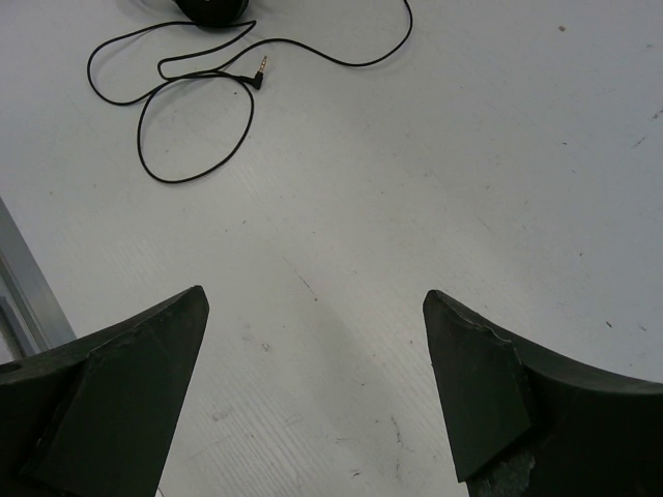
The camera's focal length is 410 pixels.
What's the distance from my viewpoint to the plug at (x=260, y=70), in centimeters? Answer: Approximately 36.0cm.
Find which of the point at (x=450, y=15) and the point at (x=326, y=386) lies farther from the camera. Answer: The point at (x=450, y=15).
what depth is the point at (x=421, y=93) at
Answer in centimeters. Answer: Approximately 34.5cm.
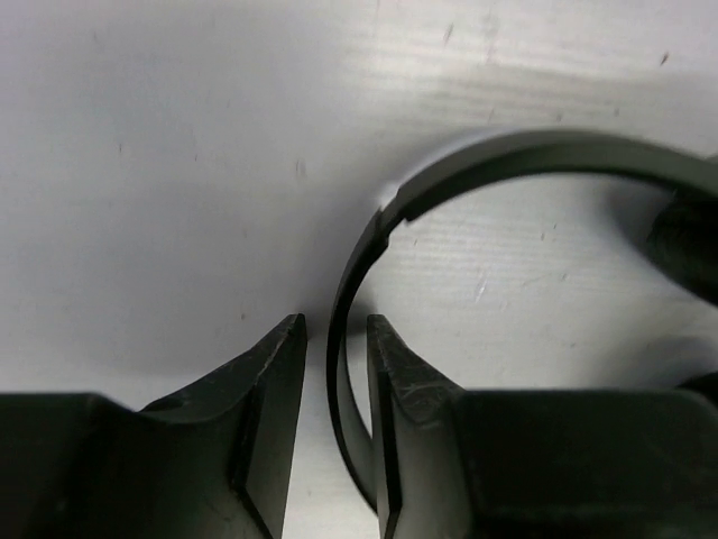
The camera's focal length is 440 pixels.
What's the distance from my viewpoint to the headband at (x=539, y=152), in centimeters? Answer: Approximately 12.6cm.
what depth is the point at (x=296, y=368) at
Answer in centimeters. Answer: Approximately 13.1cm.
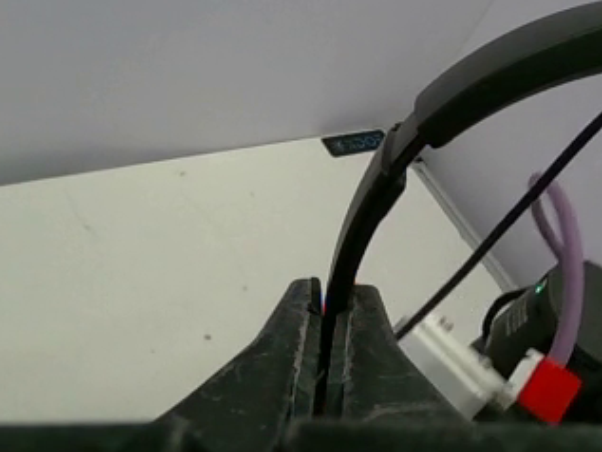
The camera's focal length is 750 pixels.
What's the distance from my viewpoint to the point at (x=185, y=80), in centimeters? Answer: Approximately 76.2cm.
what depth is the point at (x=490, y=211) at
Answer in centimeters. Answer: Approximately 99.7cm.
